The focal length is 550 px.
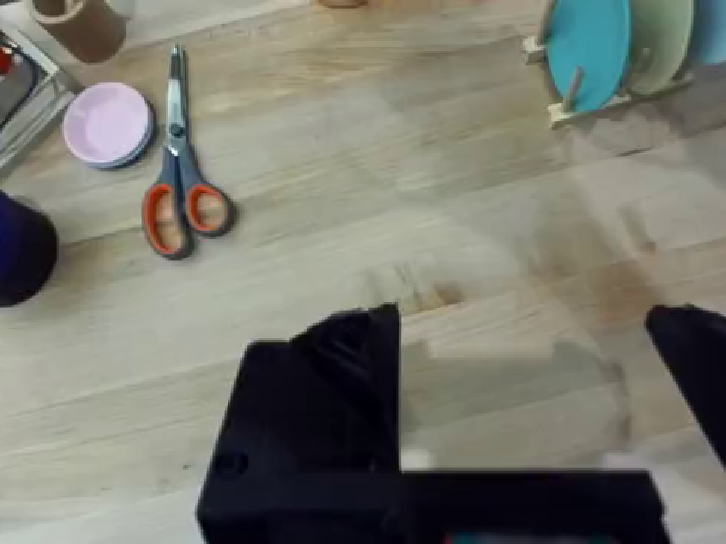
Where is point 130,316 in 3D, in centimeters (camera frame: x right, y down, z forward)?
(-19.9, 3.9, 48.8)

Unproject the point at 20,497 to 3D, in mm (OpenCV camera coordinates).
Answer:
(-277, 184, 464)

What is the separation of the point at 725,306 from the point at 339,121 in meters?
0.360

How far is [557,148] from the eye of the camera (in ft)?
1.542

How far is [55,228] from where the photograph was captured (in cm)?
51.7

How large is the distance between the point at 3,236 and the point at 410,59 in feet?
1.209

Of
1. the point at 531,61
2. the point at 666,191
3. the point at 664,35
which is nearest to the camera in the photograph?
the point at 664,35

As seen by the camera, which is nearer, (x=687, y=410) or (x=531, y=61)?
(x=687, y=410)

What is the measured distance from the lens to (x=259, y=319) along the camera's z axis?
1.546 ft

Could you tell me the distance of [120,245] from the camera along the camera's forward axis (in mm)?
505

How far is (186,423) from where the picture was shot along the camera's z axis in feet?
1.507

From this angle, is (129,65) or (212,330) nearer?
(212,330)

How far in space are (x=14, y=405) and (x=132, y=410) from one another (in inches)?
4.09

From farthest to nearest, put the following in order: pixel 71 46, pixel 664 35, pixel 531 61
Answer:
pixel 71 46, pixel 531 61, pixel 664 35

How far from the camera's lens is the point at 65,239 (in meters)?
0.513

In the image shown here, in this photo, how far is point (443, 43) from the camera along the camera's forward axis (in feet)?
1.667

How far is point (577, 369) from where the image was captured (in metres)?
0.426

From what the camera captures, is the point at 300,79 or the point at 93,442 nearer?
the point at 93,442

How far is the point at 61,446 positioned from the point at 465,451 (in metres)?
0.330

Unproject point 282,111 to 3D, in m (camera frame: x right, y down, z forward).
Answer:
(-0.074, -0.148, 0.514)

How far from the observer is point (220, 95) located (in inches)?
20.73

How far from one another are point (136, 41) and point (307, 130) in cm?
20.0

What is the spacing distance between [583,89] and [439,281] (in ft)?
0.633
